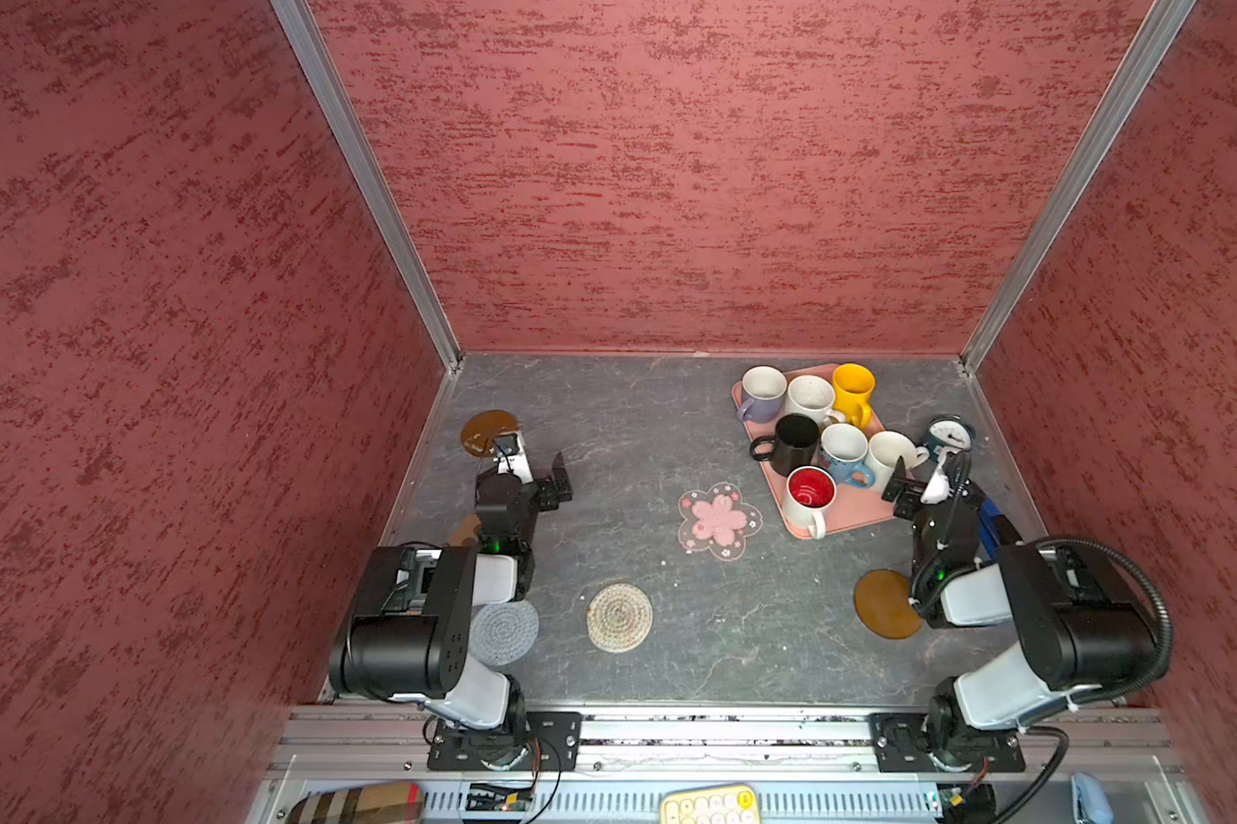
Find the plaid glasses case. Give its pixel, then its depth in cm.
(335, 816), 68.1 cm
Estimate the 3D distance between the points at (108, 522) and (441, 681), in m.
0.388
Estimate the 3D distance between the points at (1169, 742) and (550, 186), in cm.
127.2
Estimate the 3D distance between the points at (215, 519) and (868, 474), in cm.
93.2
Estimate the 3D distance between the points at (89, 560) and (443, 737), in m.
0.457
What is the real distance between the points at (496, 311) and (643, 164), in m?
0.483
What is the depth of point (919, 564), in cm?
76.9
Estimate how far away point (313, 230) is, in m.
0.822
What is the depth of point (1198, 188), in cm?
72.0
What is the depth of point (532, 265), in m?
1.081
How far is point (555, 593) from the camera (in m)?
0.899
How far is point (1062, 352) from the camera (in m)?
0.981
